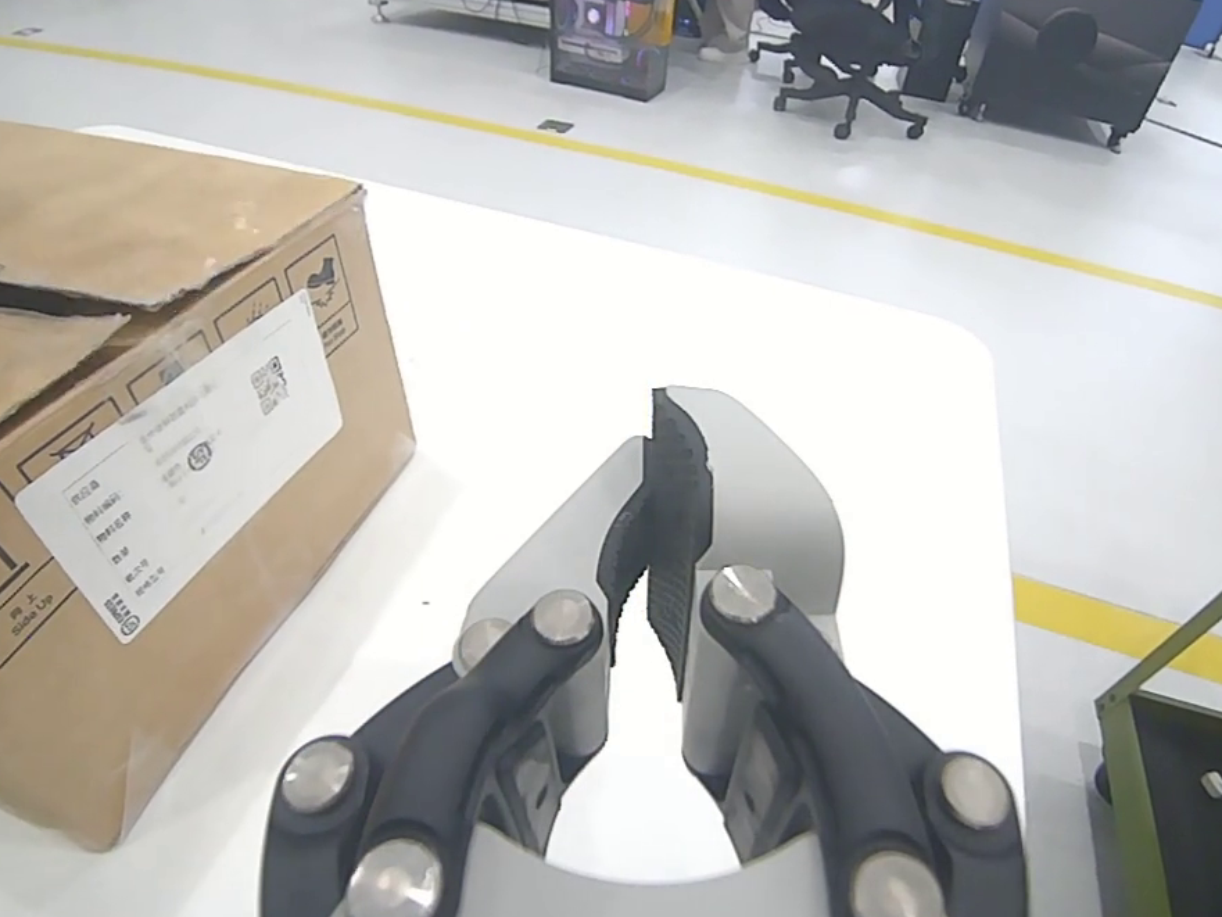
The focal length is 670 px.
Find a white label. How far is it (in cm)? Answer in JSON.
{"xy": [147, 500], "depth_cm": 22.9}
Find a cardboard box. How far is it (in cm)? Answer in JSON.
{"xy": [85, 465], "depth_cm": 20.3}
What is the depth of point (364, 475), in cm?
35.5
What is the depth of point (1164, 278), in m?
2.248
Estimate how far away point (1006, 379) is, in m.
1.723
